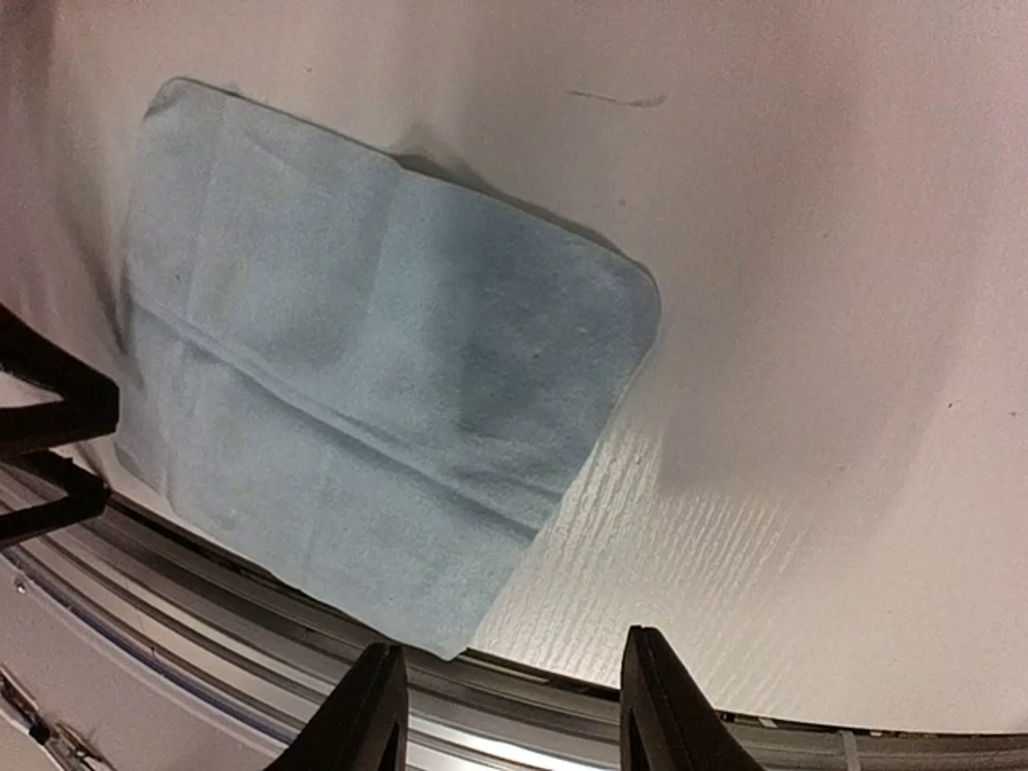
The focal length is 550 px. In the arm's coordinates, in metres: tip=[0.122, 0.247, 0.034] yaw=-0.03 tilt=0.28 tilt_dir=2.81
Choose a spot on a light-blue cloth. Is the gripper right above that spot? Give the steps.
Light-blue cloth: pixel (383, 362)
Going straight down, the gripper lands at: (542, 540)
Gap right in the picture: about -0.037 m
Gap up in the picture: about 0.043 m
Picture right, in the arm's axes = (cos(yaw), sin(yaw)) = (cos(-0.03), sin(-0.03)) = (1.000, -0.030)
Picture up, in the arm's axes = (-sin(yaw), cos(yaw)) = (0.030, 1.000)
Move = gap right * picture right + gap up * picture up = -0.037 * (1.000, -0.030) + 0.043 * (0.030, 1.000) = (-0.036, 0.044) m
Target = tip + move = (0.122, 0.247) + (-0.036, 0.044) = (0.086, 0.291) m
Length of the move = sqrt((-0.036)^2 + 0.044^2) = 0.057 m
Lined up (within 0.02 m)? 0.057 >= 0.02, so no
